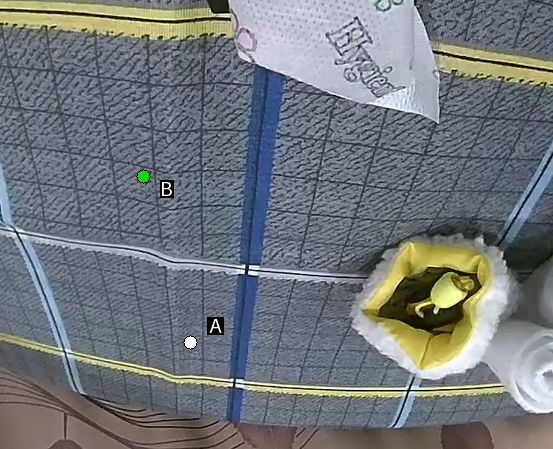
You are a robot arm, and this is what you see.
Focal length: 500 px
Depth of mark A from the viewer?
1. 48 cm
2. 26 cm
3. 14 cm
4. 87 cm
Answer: 2
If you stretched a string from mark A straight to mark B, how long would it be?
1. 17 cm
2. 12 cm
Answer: 2
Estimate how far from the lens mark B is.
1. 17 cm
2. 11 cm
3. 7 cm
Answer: 1
